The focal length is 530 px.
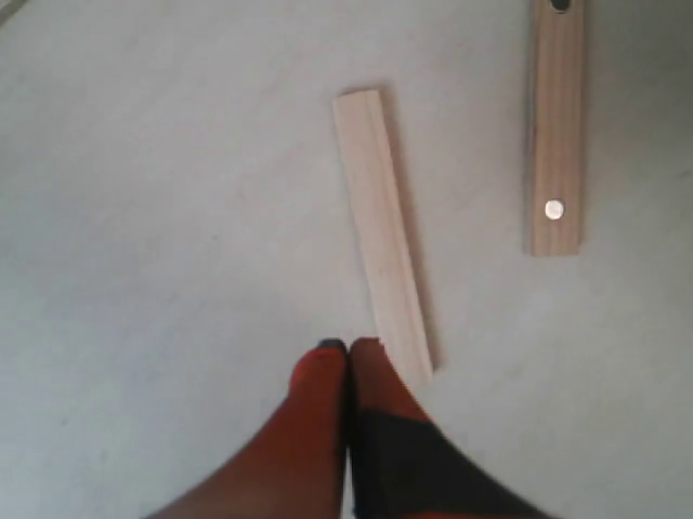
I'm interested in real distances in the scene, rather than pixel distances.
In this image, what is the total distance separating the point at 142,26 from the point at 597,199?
0.18m

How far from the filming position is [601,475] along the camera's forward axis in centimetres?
21.0

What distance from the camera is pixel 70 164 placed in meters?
0.19

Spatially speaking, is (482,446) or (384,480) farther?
(482,446)

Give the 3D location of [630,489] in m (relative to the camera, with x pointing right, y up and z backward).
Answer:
(0.112, -0.099, -0.211)

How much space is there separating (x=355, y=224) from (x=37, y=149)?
0.376 ft

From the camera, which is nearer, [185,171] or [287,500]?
[287,500]

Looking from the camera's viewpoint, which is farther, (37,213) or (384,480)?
(37,213)

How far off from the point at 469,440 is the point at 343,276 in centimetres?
7.9

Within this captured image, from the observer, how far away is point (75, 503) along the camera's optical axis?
194 mm

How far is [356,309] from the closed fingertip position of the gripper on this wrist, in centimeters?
8.0

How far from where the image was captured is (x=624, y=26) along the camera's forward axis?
0.676 ft

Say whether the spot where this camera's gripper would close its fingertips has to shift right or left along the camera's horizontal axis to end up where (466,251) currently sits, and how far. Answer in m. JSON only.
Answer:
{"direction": "right", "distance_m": 0.045}

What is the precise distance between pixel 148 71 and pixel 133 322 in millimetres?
90

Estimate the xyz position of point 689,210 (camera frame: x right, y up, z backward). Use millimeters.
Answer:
(134, 10, -210)

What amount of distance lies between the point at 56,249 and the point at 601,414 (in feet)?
0.70

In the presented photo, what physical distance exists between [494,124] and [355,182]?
0.187ft

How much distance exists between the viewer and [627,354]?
209 mm

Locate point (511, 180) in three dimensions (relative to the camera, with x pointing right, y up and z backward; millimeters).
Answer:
(64, 21, -204)

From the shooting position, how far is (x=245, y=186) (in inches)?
7.70

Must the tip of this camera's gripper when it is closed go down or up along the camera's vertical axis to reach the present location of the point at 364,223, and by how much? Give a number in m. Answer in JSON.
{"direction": "up", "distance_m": 0.037}

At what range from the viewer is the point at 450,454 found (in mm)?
74

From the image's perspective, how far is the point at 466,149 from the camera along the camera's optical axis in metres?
0.20

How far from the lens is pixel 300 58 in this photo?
197 mm

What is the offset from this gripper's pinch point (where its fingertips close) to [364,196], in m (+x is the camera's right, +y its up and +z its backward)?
(0.006, 0.047, -0.080)
